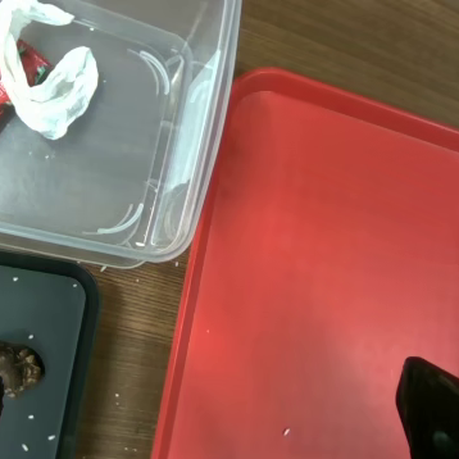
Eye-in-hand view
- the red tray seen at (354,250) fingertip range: 292 millimetres
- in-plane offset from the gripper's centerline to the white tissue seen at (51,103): left 99 millimetres, up 27 millimetres
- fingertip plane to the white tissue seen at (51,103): 218 millimetres
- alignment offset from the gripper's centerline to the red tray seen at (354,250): right 132 millimetres, down 98 millimetres
